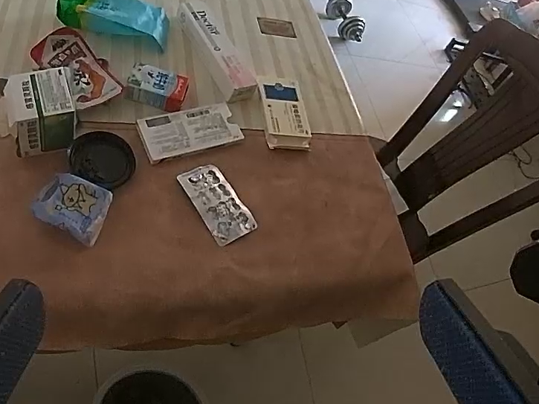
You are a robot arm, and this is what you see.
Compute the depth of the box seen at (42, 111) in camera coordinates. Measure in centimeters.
48.7 cm.

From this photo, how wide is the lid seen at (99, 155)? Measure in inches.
About 3.5 in.

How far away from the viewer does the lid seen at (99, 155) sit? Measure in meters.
About 0.568 m from the camera.

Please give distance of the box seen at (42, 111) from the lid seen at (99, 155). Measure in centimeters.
My estimate is 10.7 cm.

